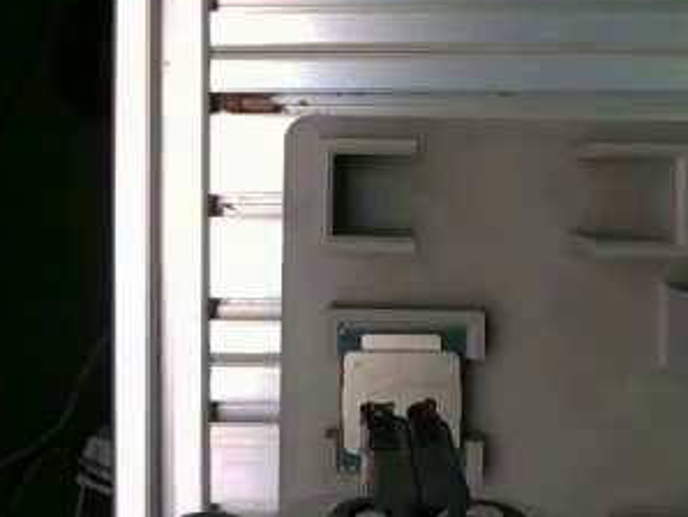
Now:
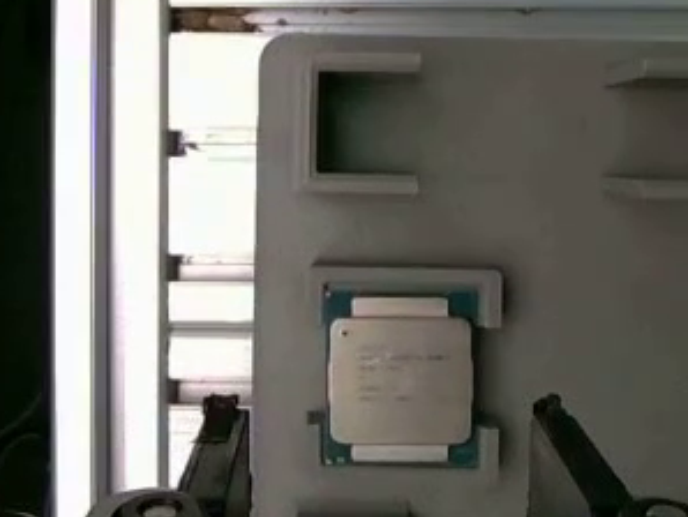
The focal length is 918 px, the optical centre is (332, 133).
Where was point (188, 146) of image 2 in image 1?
[225, 207]
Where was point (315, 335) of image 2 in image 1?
[331, 366]
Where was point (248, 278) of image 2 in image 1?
[275, 317]
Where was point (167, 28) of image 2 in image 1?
[208, 110]
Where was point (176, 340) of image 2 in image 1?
[216, 369]
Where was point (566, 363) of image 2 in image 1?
[537, 389]
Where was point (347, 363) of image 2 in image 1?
[358, 388]
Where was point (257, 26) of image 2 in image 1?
[283, 106]
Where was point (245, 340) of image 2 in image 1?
[274, 369]
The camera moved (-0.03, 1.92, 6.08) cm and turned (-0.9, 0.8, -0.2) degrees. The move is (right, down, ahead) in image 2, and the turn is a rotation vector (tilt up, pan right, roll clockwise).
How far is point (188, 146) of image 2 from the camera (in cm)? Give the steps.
Same point in image 1: (225, 207)
Lens distortion: small
Without the rotation = (225, 207) rotated by (0.9, -0.8, 0.2) degrees = (212, 192)
Parallax in y = 192 - 146 = 46 px
Pixels from centre = 192 - 133 = 59 px
Depth = (focal length × move down - pixels from centre × move ahead) / parallax = (918 × 1.92 - 59 × 6.08) / 46 = (1762.56 - 358.72) / 46 = 1403.84 / 46 = 30.5 cm
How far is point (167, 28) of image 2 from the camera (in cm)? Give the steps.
Same point in image 1: (208, 110)
Lens distortion: small
Without the rotation = (208, 110) rotated by (0.9, -0.8, 0.2) degrees = (195, 95)
Parallax in y = 95 - 28 = 67 px
Pixels from centre = 95 - 133 = -38 px
Depth = (focal length × move down - pixels from centre × move ahead) / parallax = (918 × 1.92 - (-38) × 6.08) / 67 = (1762.56 - (-231.04)) / 67 = 1993.6 / 67 = 29.8 cm
